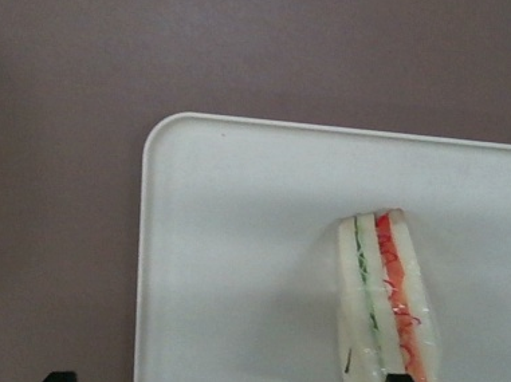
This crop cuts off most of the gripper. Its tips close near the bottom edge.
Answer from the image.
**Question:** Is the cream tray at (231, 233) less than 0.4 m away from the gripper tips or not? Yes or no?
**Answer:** Yes.

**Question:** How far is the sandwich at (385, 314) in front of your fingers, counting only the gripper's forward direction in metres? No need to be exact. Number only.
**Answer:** 0.17

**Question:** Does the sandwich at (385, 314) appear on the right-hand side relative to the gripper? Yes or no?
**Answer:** Yes.

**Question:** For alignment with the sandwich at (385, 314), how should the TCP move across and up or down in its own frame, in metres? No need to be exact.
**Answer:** 0.08 to the right, then 0.04 down

